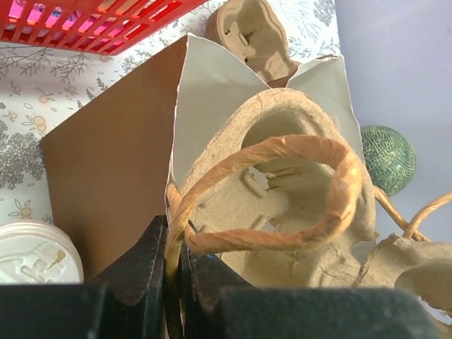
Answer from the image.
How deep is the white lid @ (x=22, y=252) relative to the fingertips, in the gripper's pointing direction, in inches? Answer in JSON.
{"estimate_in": 1.3}
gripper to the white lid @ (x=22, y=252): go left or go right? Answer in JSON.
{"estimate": "left"}
